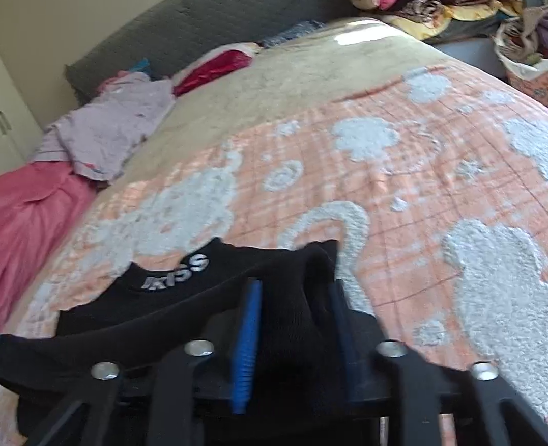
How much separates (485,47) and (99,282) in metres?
1.65

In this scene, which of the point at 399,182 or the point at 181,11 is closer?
the point at 399,182

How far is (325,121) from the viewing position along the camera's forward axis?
533 mm

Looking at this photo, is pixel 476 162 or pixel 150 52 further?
pixel 150 52

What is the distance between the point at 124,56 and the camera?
1.78 m

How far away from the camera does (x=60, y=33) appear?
173.3 centimetres

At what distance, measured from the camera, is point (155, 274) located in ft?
1.21

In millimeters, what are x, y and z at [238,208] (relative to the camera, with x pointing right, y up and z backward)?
(-48, 20, -430)

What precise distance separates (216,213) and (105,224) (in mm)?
315

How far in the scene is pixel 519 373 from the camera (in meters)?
0.14

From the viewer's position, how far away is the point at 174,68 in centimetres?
181.6

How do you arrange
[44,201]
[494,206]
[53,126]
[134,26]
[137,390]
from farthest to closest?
[134,26] → [53,126] → [44,201] → [494,206] → [137,390]

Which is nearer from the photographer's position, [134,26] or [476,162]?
[476,162]

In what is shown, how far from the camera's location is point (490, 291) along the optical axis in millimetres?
187

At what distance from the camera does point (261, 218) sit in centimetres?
38.8

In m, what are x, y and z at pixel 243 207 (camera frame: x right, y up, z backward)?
(-0.042, 0.021, -0.425)

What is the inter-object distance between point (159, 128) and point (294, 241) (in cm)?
100.4

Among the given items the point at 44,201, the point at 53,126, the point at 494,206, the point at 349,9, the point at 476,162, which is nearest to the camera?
the point at 494,206

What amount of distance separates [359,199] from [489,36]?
1408 mm

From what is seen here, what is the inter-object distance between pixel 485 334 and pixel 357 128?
36.7cm

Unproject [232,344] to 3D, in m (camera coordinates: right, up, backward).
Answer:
(-0.012, -0.034, -0.082)

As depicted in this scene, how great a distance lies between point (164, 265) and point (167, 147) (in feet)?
1.81

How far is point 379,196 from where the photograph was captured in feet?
1.06
